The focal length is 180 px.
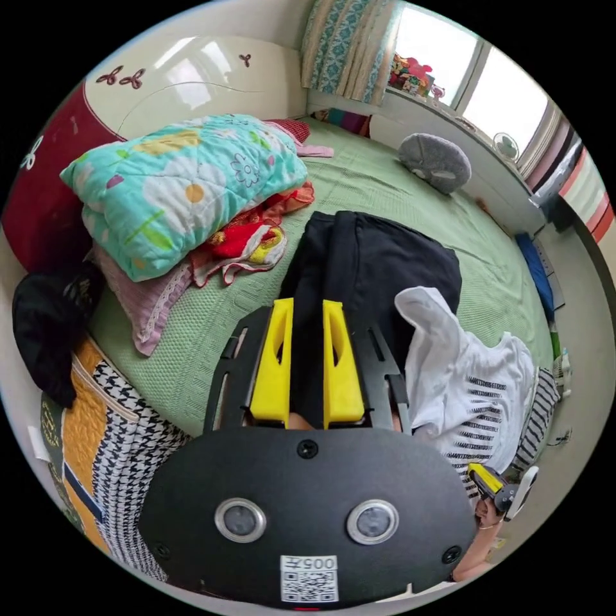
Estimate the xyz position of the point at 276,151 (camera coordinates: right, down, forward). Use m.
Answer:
(-0.079, -0.385, 0.326)

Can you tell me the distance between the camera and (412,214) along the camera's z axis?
1.957 feet

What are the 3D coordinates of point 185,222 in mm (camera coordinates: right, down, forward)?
(-189, -136, 214)

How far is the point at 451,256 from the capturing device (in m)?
0.328

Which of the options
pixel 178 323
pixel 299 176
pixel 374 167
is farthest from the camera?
pixel 374 167

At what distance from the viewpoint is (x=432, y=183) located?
82.4cm

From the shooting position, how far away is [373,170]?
72.0 cm

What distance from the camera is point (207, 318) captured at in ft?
1.096

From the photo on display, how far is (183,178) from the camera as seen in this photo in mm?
185

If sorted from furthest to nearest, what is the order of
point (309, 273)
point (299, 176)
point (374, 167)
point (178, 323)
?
1. point (374, 167)
2. point (299, 176)
3. point (178, 323)
4. point (309, 273)

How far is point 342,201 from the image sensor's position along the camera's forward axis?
559 mm

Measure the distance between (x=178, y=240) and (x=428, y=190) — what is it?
3.996ft

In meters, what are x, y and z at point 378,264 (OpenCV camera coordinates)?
(0.105, -0.074, 0.259)

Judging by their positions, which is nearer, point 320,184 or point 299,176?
point 299,176

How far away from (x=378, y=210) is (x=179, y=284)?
2.141 feet

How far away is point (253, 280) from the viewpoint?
1.251 feet

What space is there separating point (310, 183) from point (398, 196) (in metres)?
0.395

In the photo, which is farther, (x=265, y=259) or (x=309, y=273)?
(x=265, y=259)

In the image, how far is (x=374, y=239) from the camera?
27.8 centimetres

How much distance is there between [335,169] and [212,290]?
728mm

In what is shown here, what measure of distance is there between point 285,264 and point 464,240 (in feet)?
2.852

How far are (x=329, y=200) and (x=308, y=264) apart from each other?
43.4 cm
